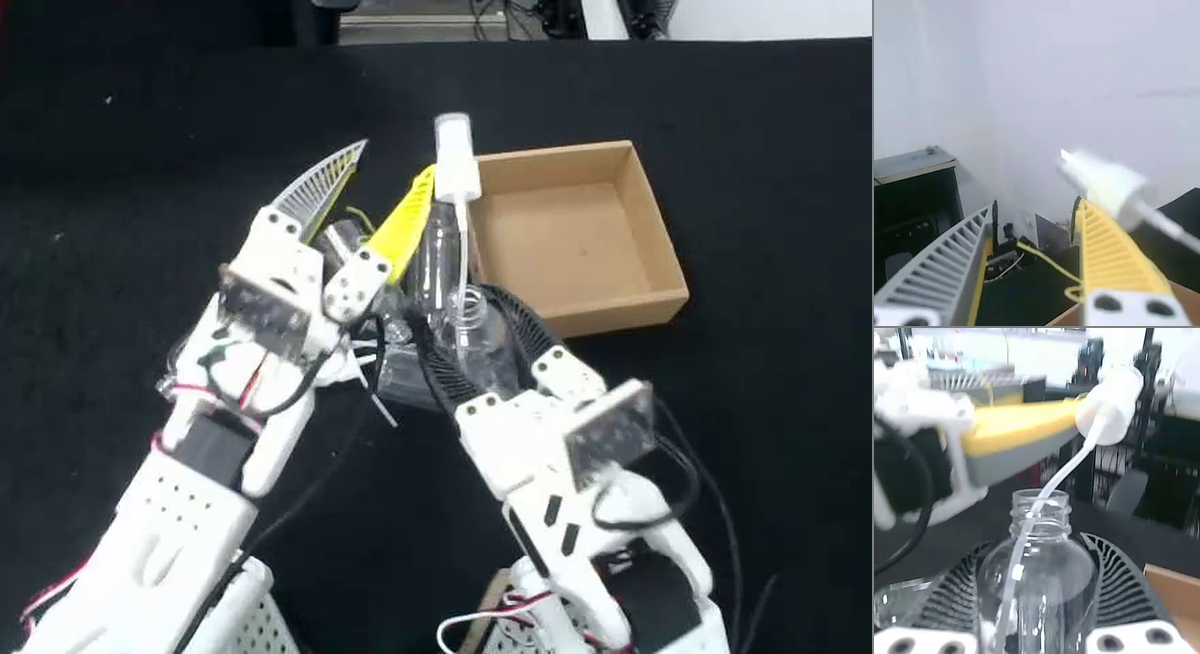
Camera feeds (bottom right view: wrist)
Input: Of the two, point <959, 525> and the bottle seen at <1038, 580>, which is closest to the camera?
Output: The bottle seen at <1038, 580>
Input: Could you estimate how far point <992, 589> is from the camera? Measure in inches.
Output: 4.0 inches
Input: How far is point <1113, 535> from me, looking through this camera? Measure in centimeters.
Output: 50.2 centimeters
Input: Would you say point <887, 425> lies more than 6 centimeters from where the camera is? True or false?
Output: True
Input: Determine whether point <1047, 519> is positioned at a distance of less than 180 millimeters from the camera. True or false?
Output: True
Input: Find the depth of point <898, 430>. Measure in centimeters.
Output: 10.8 centimeters
